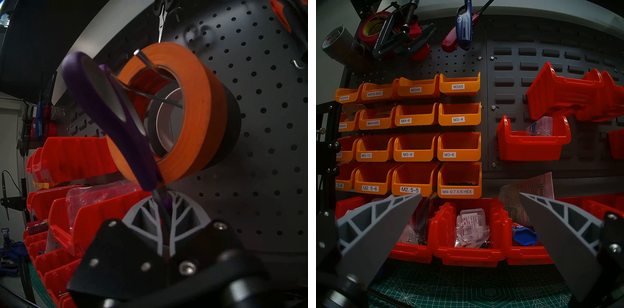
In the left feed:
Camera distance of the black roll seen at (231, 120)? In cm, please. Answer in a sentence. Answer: Looking through the camera, the black roll seen at (231, 120) is about 13.1 cm away.
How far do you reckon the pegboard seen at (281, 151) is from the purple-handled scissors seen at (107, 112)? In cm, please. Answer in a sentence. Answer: Measured point to point, the pegboard seen at (281, 151) and the purple-handled scissors seen at (107, 112) are 18.9 cm apart.
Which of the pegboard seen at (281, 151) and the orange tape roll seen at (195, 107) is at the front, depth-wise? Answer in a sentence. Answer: Depth-wise, of the pegboard seen at (281, 151) and the orange tape roll seen at (195, 107), the nearer is the orange tape roll.
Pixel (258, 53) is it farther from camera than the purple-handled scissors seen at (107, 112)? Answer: Yes
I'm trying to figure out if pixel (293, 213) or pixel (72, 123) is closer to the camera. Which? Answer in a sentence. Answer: Depth-wise, of pixel (293, 213) and pixel (72, 123), the nearer is pixel (293, 213).
